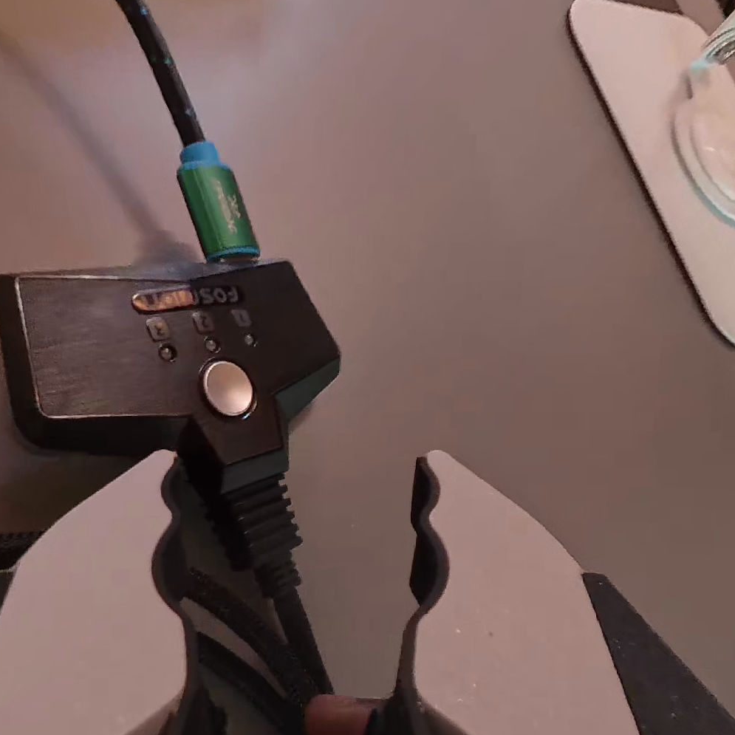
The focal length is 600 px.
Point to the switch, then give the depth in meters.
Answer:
(165,357), 0.142 meters

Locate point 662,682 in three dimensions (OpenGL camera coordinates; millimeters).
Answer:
(37, -41, -73)

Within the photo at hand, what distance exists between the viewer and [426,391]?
22.9cm

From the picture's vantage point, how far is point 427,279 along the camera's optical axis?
25.5 cm

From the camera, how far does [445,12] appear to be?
1.113ft

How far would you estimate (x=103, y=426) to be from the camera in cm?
12.7

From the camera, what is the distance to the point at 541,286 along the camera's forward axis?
292 millimetres

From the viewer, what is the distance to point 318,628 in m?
0.165

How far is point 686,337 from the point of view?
33.9 cm

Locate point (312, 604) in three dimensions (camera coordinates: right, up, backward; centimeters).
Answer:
(-1.7, -7.3, -16.8)

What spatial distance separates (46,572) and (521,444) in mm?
195

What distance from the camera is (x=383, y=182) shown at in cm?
26.5
